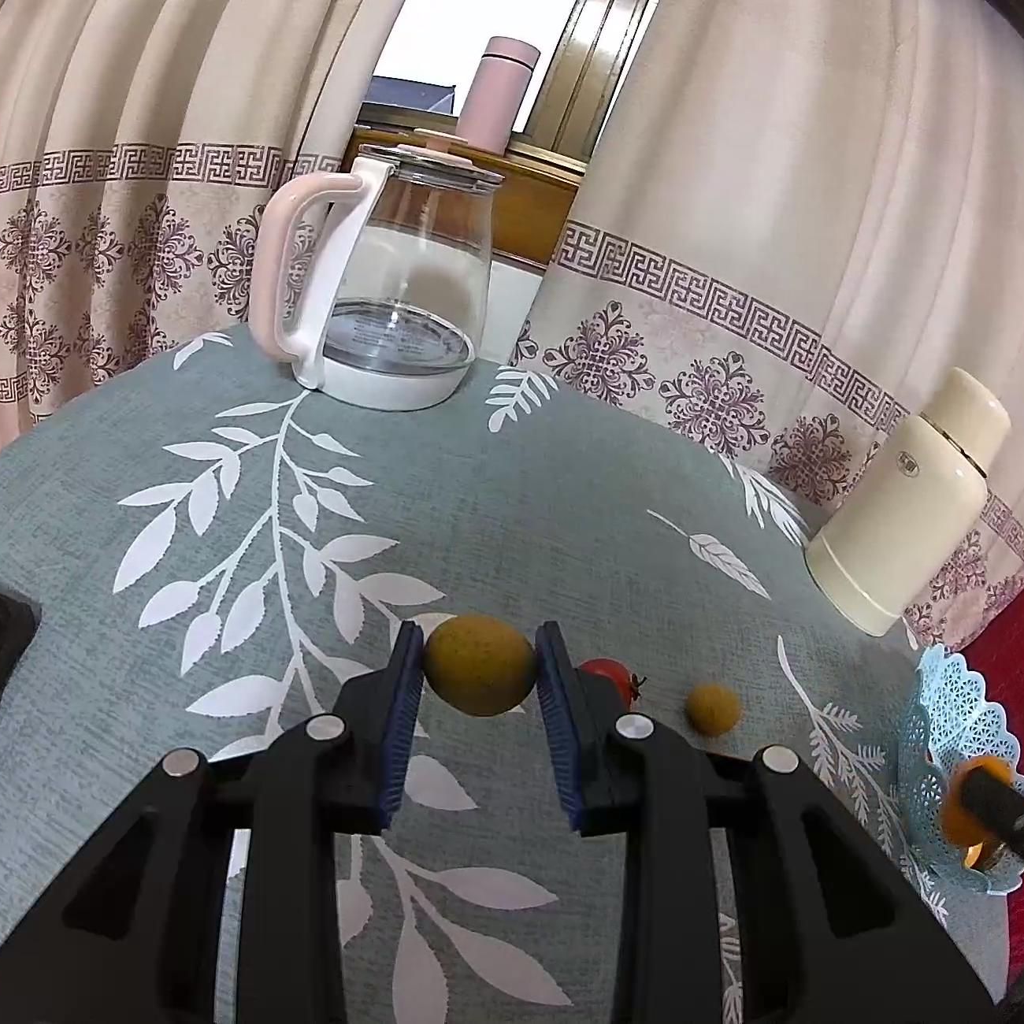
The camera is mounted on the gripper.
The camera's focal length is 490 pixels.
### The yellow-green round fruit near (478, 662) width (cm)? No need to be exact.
3 cm

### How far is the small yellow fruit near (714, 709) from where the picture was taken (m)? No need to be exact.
0.19 m

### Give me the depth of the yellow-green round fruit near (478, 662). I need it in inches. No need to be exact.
4 in

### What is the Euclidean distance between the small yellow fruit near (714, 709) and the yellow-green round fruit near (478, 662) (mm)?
150 mm

